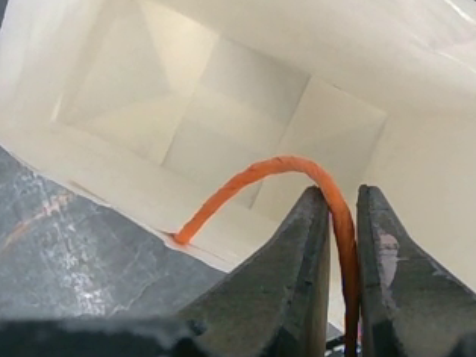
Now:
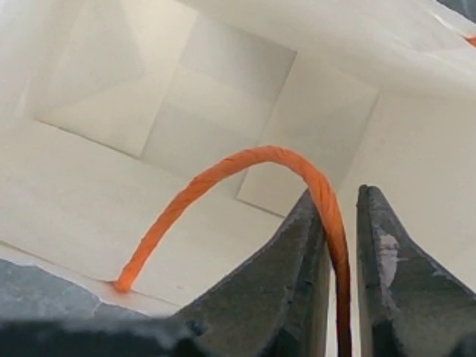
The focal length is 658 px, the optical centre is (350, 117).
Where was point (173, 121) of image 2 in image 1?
[192, 137]
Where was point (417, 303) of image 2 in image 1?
on the gripper
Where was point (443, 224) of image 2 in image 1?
[452, 221]
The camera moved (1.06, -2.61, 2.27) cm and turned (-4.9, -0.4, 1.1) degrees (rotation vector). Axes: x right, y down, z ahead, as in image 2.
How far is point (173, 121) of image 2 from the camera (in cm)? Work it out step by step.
Same point in image 1: (192, 137)
Lens distortion: small
Corrected for the turn = (192, 137) rotated by (4.9, 0.4, -1.1) degrees = (197, 84)
Parallax in y = 84 − 121 = -37 px
Pixels from centre = 84 − 117 = -33 px
Depth = (focal length × move down − pixels from centre × move ahead) / parallax = (658 × (-2.61) − (-33) × 2.27) / (-37) = (-1717.38 − (-74.91)) / (-37) = -1642.47 / (-37) = 44.4 cm
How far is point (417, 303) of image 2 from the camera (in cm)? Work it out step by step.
Same point in image 1: it moves with the camera, so can't triangulate
Depth by eye ≈ 8.2 cm
